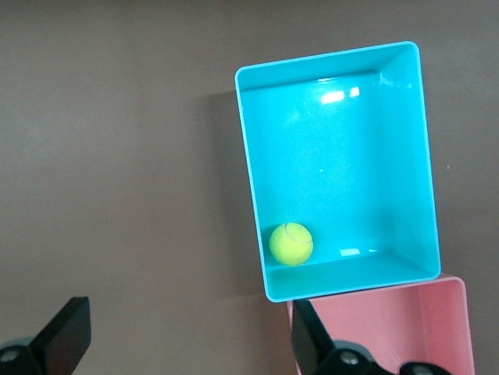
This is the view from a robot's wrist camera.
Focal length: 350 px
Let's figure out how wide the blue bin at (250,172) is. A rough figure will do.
~26 cm
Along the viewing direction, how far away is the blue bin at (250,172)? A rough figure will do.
~46 cm
